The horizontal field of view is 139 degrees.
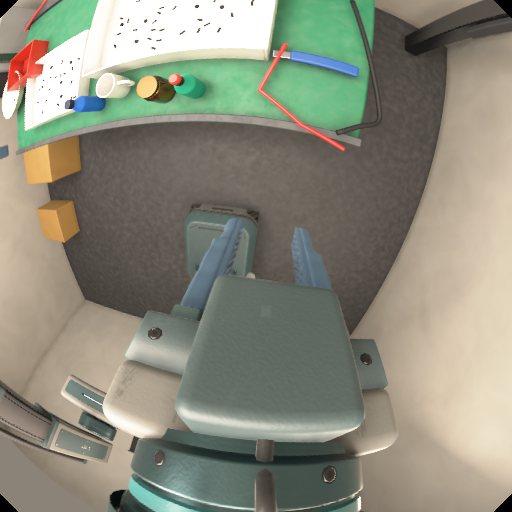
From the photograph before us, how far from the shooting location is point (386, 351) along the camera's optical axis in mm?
1389

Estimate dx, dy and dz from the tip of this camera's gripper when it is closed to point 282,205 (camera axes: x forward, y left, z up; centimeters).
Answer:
(122.2, -17.0, 32.3)

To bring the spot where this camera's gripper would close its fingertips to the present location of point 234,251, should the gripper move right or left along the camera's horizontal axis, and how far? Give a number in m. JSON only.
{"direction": "left", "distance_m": 0.023}

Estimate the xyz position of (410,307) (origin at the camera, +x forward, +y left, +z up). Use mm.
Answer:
(1235, -1143, -381)

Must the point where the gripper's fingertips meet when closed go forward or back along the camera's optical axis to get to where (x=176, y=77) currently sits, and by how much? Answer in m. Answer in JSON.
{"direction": "forward", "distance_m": 0.148}

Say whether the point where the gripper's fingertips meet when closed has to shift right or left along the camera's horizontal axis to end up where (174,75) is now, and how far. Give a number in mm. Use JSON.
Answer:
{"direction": "left", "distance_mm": 185}

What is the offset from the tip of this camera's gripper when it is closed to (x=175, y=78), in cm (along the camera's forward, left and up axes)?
(14.9, 18.3, 36.4)

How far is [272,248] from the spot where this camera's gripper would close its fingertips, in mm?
1415

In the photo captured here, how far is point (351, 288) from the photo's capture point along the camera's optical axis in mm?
1730

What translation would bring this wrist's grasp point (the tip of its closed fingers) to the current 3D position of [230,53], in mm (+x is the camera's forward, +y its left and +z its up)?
(188, 74, 495)

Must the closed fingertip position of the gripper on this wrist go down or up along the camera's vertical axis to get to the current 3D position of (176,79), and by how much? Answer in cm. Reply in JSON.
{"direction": "up", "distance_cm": 36.1}

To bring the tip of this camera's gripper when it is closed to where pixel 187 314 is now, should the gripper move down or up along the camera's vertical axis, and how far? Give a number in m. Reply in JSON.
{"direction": "down", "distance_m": 0.041}

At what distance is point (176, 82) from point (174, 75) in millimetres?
18

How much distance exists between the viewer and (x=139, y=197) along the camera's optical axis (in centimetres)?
142.0

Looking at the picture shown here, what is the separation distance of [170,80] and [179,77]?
0.068ft

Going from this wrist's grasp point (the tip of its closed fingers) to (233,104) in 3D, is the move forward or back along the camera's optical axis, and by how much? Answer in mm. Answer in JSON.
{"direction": "forward", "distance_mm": 305}

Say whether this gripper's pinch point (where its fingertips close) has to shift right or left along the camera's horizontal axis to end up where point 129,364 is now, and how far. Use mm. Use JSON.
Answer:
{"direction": "left", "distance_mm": 44}

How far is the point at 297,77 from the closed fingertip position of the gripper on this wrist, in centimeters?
53.2

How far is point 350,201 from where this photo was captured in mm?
1322

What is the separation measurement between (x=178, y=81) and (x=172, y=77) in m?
0.018
